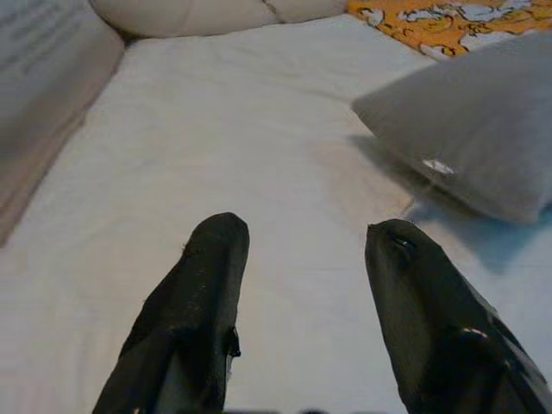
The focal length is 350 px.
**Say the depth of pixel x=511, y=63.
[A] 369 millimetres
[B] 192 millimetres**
A

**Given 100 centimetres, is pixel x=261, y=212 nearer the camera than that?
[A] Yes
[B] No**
A

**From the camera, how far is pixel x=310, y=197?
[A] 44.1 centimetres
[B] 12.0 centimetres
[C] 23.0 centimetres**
A

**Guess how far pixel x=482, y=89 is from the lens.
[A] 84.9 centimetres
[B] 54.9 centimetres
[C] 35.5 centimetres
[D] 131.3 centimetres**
C

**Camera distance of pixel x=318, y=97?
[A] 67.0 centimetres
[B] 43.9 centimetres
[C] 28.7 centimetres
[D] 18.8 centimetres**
A

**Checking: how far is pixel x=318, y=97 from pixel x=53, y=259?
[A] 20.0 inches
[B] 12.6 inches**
A

